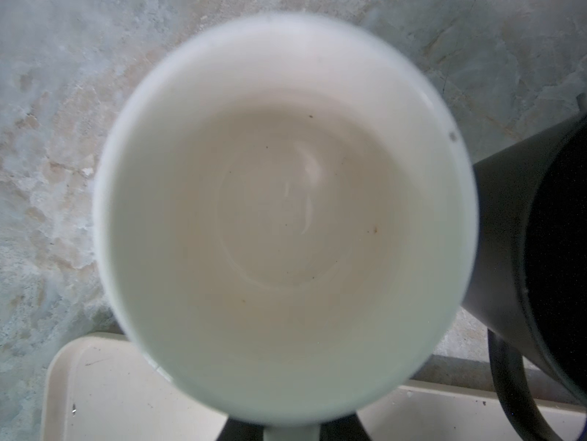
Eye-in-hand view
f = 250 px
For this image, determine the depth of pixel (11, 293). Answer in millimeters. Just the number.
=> 185
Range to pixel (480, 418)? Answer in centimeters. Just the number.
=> 16.4
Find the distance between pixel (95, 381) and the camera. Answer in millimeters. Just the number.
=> 179
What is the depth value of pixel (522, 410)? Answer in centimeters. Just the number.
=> 11.2
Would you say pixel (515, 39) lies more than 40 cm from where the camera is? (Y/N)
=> N
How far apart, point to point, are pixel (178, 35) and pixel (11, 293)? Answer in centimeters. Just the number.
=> 21.8
